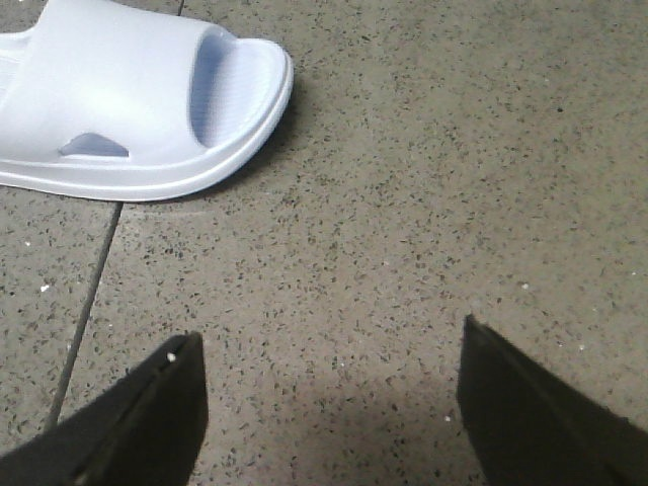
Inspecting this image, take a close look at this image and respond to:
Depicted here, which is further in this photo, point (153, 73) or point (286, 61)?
point (286, 61)

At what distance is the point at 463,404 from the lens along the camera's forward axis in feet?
0.373

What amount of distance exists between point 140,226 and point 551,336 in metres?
0.199

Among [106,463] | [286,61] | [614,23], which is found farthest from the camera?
[614,23]

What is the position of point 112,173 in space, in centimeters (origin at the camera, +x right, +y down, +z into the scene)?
(-10.0, -2.8, 24.1)

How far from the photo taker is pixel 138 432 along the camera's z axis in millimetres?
80

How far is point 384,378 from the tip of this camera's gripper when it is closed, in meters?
0.102

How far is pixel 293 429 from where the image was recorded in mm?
200

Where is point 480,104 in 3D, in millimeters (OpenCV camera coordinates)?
(93, -74, 292)

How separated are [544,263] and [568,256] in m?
0.013

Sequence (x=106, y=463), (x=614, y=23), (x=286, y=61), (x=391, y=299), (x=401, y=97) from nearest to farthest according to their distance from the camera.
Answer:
1. (x=106, y=463)
2. (x=391, y=299)
3. (x=286, y=61)
4. (x=401, y=97)
5. (x=614, y=23)

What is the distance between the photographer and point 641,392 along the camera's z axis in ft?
0.683

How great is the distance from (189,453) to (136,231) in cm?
16.4

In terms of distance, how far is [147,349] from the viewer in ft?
0.712

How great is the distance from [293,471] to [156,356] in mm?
117

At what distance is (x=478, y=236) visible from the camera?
0.246 metres

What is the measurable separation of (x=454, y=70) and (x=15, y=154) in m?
0.244

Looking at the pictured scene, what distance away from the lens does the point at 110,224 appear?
0.820 ft

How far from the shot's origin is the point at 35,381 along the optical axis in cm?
21.0

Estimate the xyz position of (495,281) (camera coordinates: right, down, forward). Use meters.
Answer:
(0.082, 0.024, 0.234)

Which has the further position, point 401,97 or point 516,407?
point 401,97

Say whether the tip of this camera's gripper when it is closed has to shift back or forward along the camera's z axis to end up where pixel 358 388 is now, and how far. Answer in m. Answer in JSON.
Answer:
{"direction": "forward", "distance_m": 0.092}

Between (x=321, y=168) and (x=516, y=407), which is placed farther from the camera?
(x=321, y=168)

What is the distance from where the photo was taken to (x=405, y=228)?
0.249 meters

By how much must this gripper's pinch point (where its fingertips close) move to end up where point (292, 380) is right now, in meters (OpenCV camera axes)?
(-0.015, 0.031, 0.094)

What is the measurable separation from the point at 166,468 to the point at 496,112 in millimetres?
260

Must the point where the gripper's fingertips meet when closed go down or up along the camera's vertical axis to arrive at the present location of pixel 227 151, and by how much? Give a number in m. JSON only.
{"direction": "up", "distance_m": 0.071}
